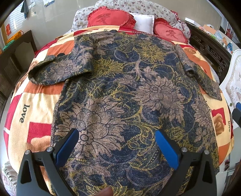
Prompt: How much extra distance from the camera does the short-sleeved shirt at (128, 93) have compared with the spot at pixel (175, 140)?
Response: Estimated 5.8 cm.

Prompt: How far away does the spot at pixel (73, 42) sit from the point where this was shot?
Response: Maybe 28.6 cm.

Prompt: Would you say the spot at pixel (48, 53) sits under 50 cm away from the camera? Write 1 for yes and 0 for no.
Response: 1

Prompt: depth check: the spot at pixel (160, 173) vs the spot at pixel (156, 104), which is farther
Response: The spot at pixel (156, 104) is more distant.

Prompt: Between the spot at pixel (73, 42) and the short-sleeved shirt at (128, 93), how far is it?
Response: roughly 31.2 cm

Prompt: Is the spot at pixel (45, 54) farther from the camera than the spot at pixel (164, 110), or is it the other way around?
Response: That would be the spot at pixel (45, 54).

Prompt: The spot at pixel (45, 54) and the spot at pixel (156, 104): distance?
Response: Approximately 47.2 cm.

